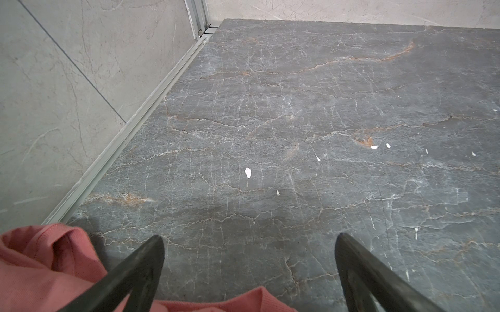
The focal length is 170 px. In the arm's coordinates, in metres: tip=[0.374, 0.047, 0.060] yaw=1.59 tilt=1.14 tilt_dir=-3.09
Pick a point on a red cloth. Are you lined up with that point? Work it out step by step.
Red cloth: at (51, 265)
Spot straight below the gripper: (253, 263)
Offset right in the image ≈ -0.156 m
Offset up in the image ≈ 0.001 m
Image right, in the arm's axes = (cos(yaw), sin(yaw)) = (cos(1.59), sin(1.59)) = (-0.019, 1.000)
Image up, in the arm's axes = (-sin(yaw), cos(yaw)) = (-1.000, -0.019)
Move = offset right · image right + offset up · image up = -0.156 · (-0.019, 1.000) + 0.001 · (-1.000, -0.019) = (0.002, -0.156) m
Target = tip + move = (0.374, 0.047) + (0.002, -0.156) = (0.376, -0.109) m
Distance to move = √(0.002² + (-0.156)²) = 0.156 m
Lined up (within 0.02 m)? 0.156 ≥ 0.02, so no
